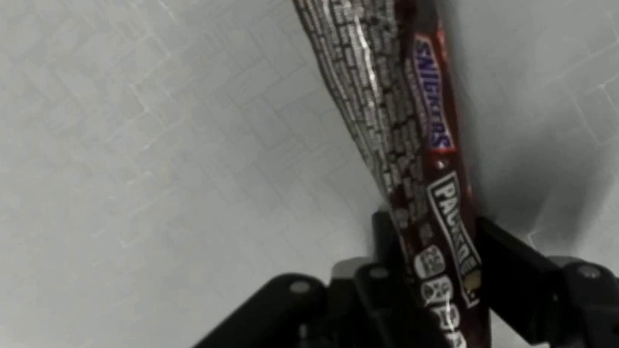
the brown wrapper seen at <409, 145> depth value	13.0 cm
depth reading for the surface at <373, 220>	15.7 cm
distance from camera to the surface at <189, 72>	16.0 cm
